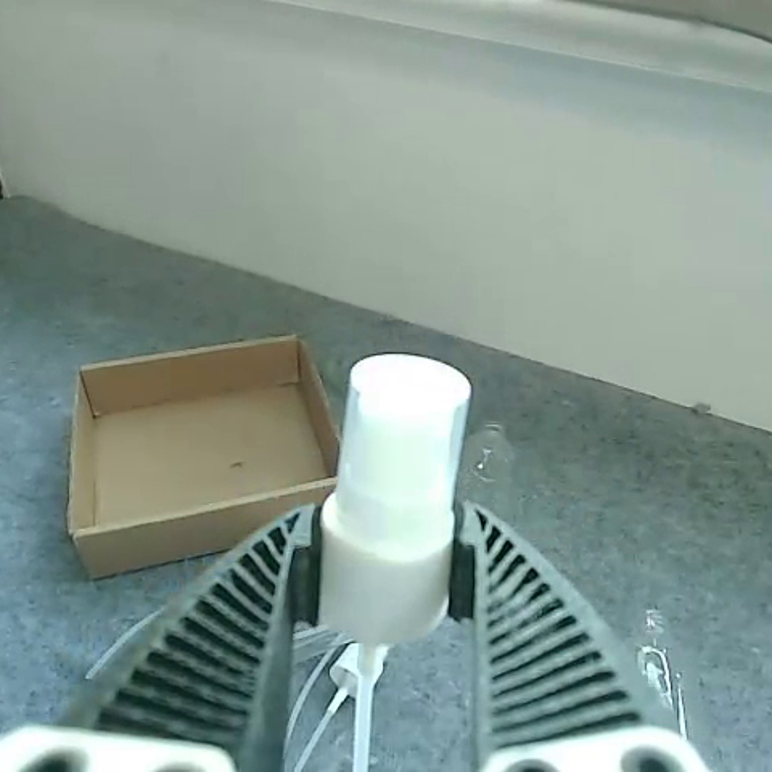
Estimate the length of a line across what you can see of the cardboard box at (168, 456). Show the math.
Physical span ~ 15.7 cm
Edges: (70, 476), (332, 424)
Apparent span = sqrt((332 - 70)**2 + (476 - 424)**2) = 267 px
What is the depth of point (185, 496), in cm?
45.8
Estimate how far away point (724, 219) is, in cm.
46.0
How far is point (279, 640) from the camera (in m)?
0.10
